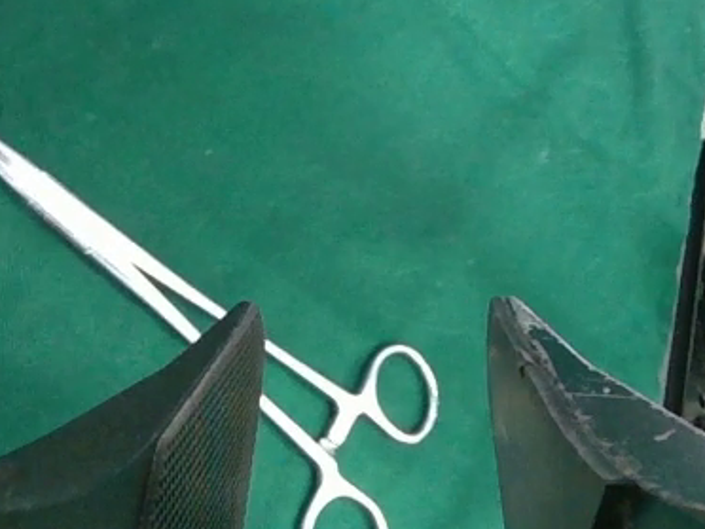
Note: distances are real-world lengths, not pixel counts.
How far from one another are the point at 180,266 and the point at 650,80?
27.7 centimetres

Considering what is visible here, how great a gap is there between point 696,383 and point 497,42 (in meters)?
0.18

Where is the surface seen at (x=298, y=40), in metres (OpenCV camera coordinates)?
(-0.016, -0.066, 0.240)

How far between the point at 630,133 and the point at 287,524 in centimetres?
24.7

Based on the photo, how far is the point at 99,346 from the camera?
0.19 meters

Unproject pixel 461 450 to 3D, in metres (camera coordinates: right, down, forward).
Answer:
(0.035, 0.059, 0.266)

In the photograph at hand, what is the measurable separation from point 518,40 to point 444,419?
154mm

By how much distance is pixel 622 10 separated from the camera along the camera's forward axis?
0.38m

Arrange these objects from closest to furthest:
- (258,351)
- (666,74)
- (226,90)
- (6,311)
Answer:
(258,351) < (6,311) < (226,90) < (666,74)

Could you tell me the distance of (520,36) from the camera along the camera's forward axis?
0.32m

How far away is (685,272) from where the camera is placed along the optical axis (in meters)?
0.38

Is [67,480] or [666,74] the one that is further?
[666,74]

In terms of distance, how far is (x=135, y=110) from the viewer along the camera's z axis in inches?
7.90

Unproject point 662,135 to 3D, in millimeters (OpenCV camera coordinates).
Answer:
(150, -63, 389)

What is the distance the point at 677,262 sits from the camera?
0.38 m

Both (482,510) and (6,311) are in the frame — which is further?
(482,510)

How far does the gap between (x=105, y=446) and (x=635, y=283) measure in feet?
1.01

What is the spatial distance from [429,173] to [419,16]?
0.06 metres

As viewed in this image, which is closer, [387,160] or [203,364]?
[203,364]

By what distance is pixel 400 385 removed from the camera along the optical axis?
0.25 metres

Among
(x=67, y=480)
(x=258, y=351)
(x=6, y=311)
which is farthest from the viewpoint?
(x=6, y=311)

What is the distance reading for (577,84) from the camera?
0.34m

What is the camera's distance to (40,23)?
186 millimetres
